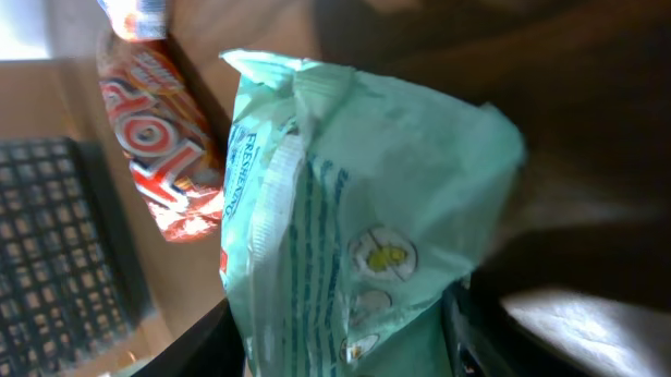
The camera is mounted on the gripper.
The spot at pixel [254, 339]: less than 200 mm from camera? Reply YES or NO. -> YES
Find the depth of the spot at pixel [197, 174]. Answer in a sentence. -> From the viewpoint of this photo, the spot at pixel [197, 174] is 158 mm away.
Which has more distance from the camera: the spot at pixel [310, 180] or the spot at pixel [151, 194]? Answer in a sentence. -> Comparing the spot at pixel [151, 194] with the spot at pixel [310, 180], the object at greater depth is the spot at pixel [151, 194].
Between the spot at pixel [52, 352] and the spot at pixel [645, 347], which is at greater depth? Answer in a sentence. -> Between the spot at pixel [52, 352] and the spot at pixel [645, 347], the greater distance from the camera belongs to the spot at pixel [52, 352].
Need depth of the spot at pixel [309, 218] from the camera. Answer in a sentence. -> The spot at pixel [309, 218] sits 77 mm from the camera.
Next, the distance between the spot at pixel [151, 194] and the spot at pixel [310, 180]. Answer in a sentence. -> In the real scene, the spot at pixel [151, 194] and the spot at pixel [310, 180] are separated by 115 mm, point to point.
